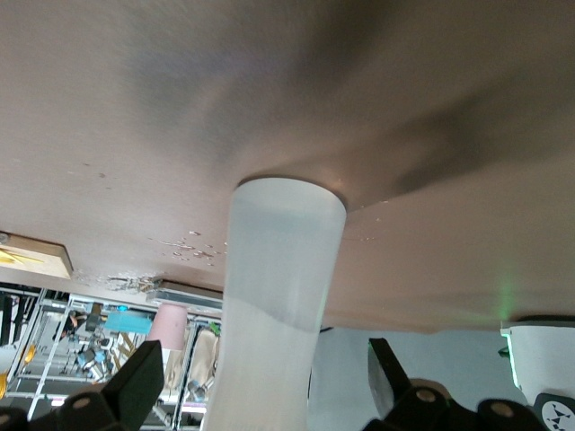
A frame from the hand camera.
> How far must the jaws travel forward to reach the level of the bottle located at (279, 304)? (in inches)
roughly 0.6 inches
